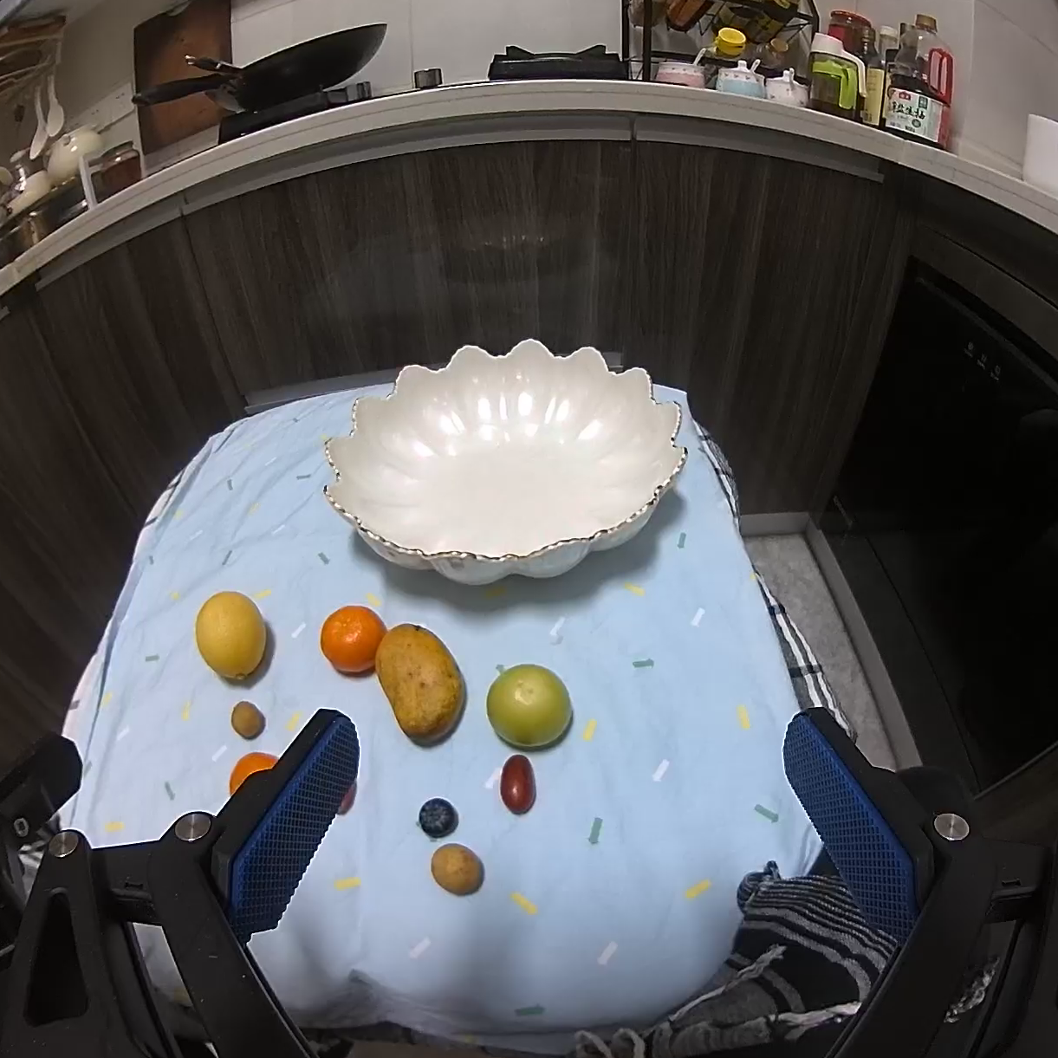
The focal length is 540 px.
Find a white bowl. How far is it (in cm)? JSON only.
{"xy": [526, 460], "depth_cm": 47.0}
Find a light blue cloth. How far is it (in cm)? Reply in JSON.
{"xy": [579, 933], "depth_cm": 22.4}
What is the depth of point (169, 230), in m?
0.46
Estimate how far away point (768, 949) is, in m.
0.18
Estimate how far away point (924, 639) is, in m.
0.66
